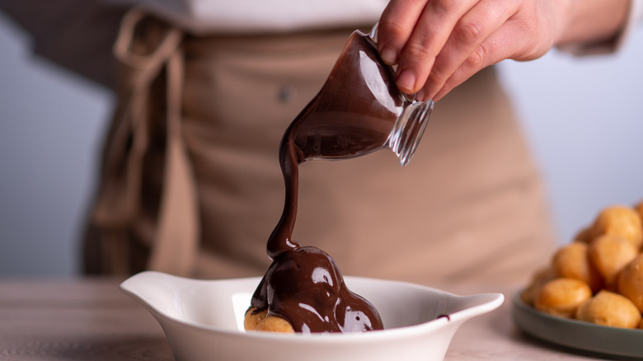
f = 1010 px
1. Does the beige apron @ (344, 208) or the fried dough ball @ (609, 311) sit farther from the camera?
beige apron
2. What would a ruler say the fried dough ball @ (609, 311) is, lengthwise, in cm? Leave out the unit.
3
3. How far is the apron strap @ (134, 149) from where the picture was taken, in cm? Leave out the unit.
85
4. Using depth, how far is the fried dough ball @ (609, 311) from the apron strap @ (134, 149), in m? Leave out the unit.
0.43
